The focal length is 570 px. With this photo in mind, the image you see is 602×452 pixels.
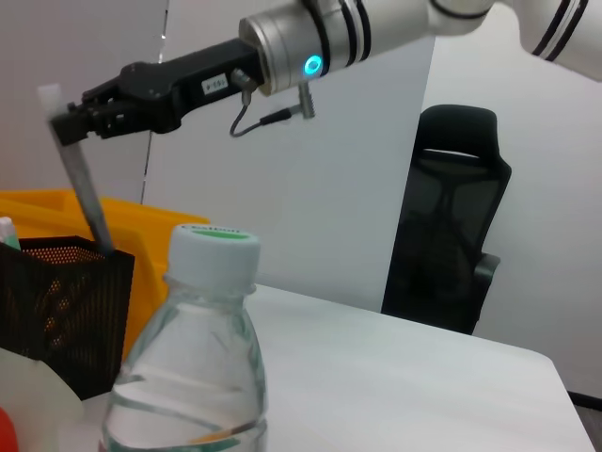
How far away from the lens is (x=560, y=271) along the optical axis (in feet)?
7.81

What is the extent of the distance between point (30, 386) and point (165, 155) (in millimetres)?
586

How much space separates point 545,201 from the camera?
234.6 cm

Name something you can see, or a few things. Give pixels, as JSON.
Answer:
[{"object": "grey stick", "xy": [87, 201]}]

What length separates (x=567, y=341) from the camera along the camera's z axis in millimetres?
2422

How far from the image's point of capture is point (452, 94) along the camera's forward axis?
92.19 inches

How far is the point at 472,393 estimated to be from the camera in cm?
57.4

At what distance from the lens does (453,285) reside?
7.010ft

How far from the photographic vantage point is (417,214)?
88.42 inches

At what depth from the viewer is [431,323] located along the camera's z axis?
212.6 centimetres

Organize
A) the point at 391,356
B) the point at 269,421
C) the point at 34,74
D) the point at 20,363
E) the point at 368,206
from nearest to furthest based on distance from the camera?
the point at 20,363, the point at 269,421, the point at 391,356, the point at 34,74, the point at 368,206

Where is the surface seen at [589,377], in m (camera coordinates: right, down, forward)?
(1.238, 0.627, 2.431)

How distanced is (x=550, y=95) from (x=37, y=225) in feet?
7.28

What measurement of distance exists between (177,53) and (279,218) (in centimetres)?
29.0

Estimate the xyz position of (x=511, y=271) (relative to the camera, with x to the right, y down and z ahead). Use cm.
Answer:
(90.7, 18.3, 241.4)

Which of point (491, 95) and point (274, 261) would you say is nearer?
point (274, 261)

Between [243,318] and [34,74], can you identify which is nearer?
[243,318]

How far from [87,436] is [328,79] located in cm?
60.6
